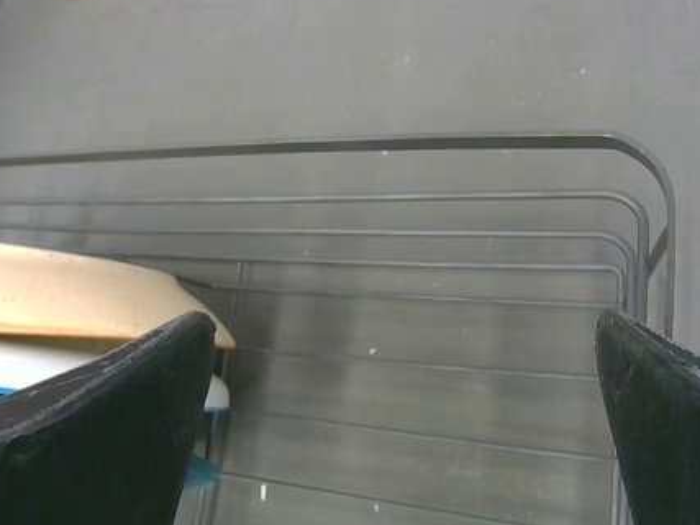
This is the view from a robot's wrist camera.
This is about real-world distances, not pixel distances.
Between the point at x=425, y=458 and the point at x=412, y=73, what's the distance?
approx. 198 mm
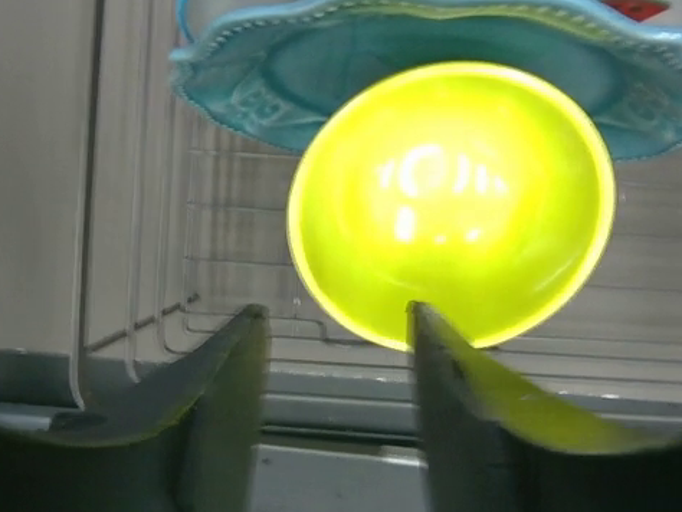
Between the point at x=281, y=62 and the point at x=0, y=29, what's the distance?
approx. 215 mm
